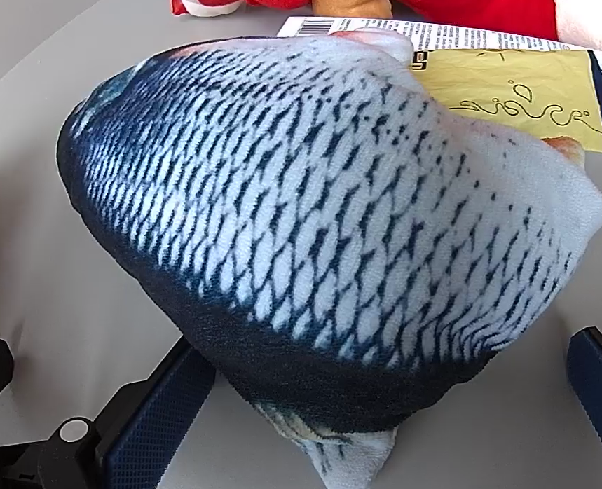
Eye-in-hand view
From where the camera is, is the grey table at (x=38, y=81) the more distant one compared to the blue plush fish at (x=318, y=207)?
yep

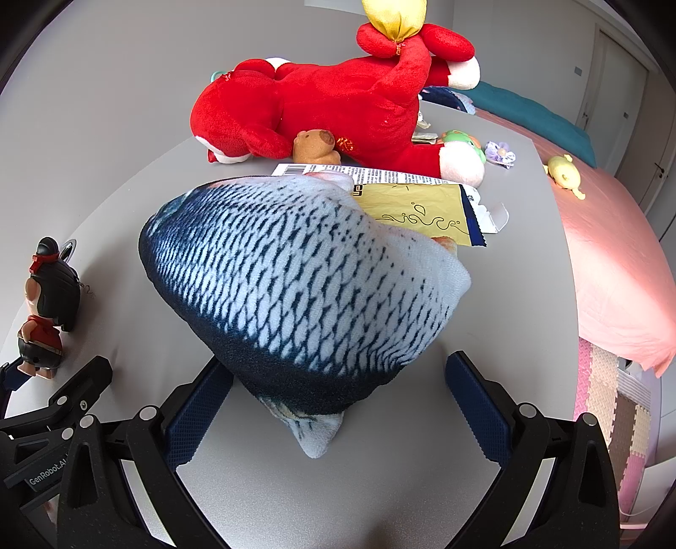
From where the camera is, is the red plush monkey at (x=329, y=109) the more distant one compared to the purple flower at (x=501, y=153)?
nope

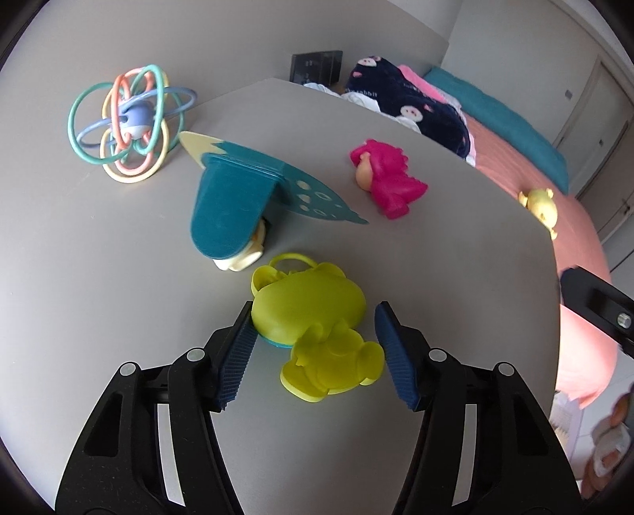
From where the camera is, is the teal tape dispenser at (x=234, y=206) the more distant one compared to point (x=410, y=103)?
nope

